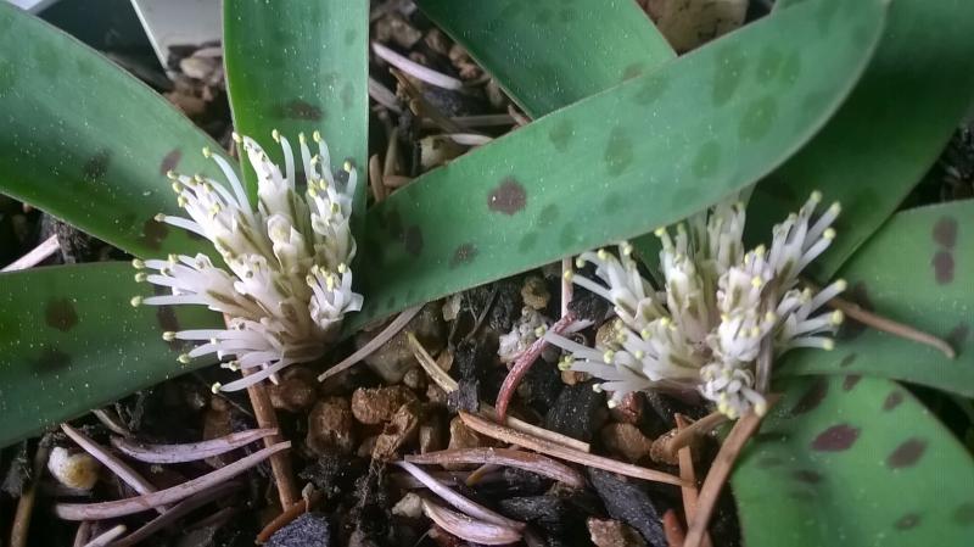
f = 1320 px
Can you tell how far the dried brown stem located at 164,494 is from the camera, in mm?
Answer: 148 millimetres.
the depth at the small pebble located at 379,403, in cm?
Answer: 15.1 centimetres.
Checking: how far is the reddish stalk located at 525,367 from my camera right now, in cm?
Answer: 14.8 centimetres.
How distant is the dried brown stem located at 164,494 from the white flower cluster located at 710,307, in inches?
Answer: 2.5 inches.
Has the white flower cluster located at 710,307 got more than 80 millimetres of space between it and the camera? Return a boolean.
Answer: True
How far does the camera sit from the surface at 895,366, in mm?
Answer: 130 millimetres.
